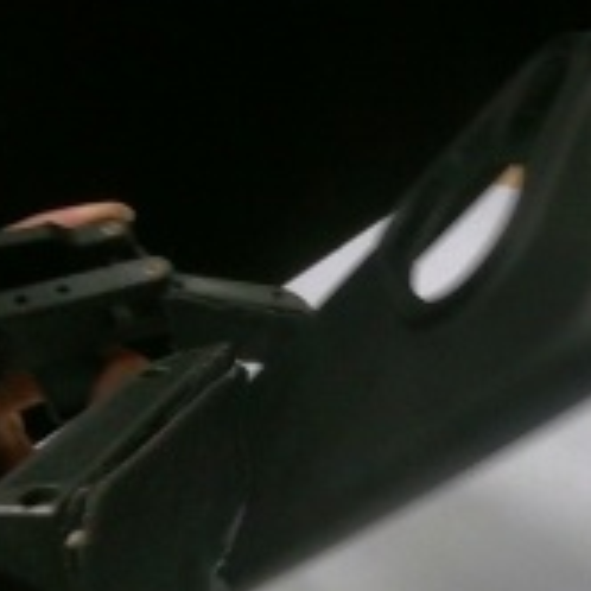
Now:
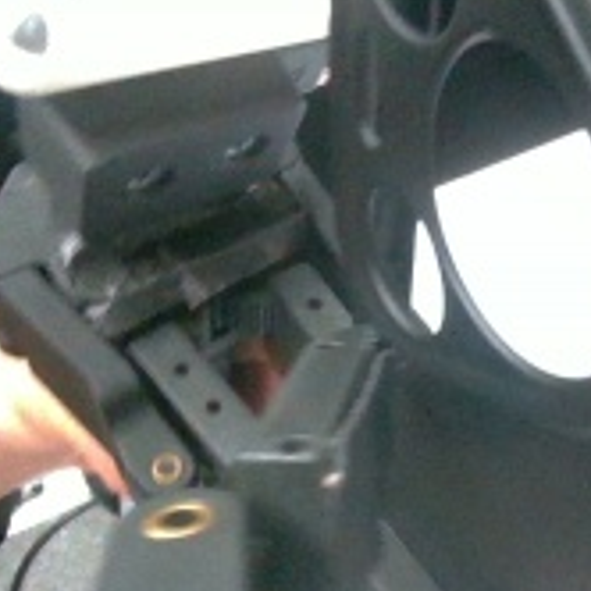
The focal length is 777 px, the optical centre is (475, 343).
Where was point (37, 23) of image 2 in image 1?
out of view
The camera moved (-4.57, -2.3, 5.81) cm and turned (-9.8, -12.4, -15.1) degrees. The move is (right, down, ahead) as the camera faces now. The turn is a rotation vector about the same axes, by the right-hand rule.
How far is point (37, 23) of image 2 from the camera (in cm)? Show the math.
Same point in image 1: out of view, so can't triangulate
Depth ≈ 11.4 cm
